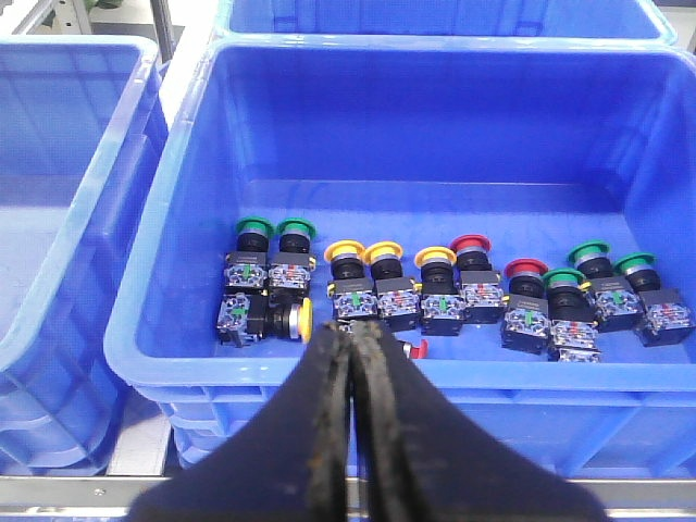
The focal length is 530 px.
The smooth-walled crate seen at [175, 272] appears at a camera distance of 34.2 cm.
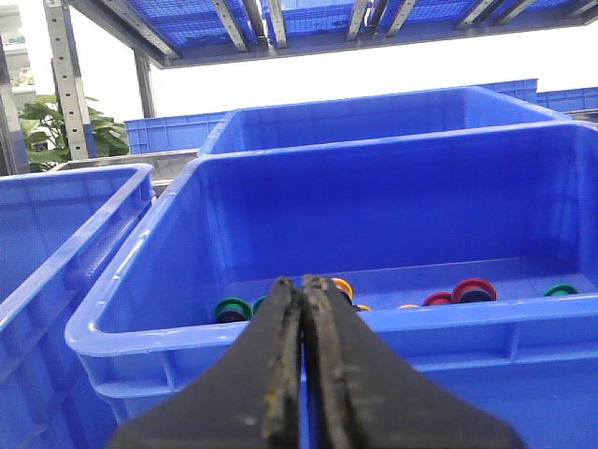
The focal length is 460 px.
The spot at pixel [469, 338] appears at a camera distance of 21.2 cm.
